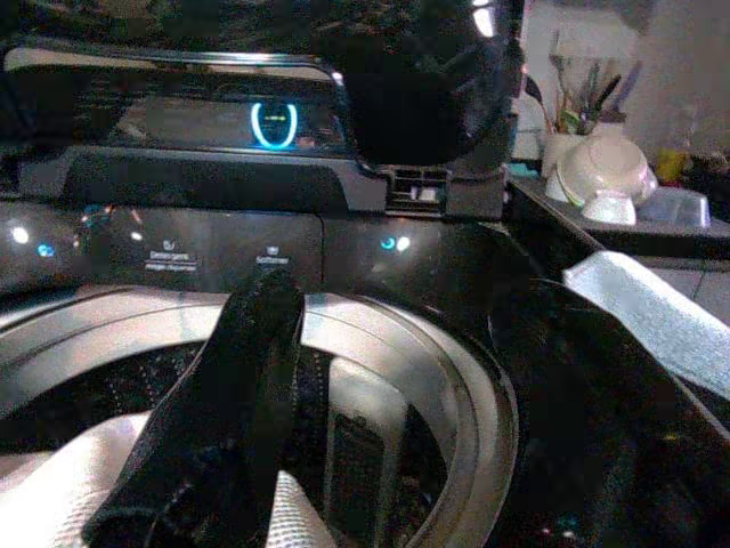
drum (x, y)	376,389
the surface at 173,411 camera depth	2.4 inches
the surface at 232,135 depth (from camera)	14.8 inches
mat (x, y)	not in view
